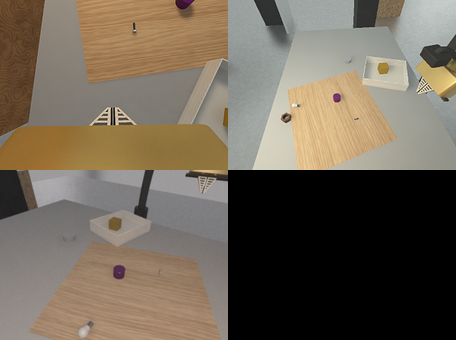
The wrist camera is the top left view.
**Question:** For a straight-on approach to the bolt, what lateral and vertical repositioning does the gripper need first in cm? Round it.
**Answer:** 6 cm to the right, 5 cm up.

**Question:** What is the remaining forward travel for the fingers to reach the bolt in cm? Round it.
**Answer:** About 28 cm.

